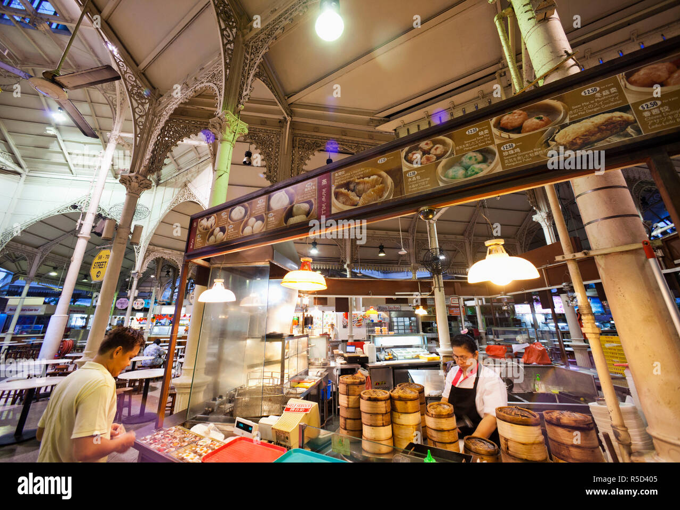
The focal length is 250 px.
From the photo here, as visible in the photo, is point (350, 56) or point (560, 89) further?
point (350, 56)

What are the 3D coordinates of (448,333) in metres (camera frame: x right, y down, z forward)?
(3.27, 2.39, 7.49)

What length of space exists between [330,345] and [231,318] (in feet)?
25.1

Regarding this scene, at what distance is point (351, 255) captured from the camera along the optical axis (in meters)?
12.7

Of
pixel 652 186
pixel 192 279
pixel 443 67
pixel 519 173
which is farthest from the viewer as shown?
pixel 192 279

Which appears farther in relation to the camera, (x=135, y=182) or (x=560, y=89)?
(x=135, y=182)

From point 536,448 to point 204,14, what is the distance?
8068 mm

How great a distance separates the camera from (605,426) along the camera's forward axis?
1.78 m

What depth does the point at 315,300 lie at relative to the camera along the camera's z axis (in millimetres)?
11658

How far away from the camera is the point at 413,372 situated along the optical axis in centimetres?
673

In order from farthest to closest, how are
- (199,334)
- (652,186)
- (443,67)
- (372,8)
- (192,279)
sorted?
(192,279)
(652,186)
(443,67)
(372,8)
(199,334)

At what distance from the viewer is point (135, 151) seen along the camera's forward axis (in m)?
6.57

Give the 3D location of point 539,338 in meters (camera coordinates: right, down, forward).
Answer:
(9.81, 4.12, 12.20)

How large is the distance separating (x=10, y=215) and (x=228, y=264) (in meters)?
17.0

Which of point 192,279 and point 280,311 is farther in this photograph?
point 192,279

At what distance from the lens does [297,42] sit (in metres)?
5.31

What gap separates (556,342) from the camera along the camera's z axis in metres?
11.2

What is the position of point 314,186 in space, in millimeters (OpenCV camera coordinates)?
(-258, -675, 2441)

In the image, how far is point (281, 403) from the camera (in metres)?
3.21

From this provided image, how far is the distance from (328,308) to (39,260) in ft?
61.0

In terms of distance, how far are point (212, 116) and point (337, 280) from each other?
6419mm

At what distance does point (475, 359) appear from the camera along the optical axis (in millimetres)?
2849

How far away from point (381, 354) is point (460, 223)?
28.7 ft
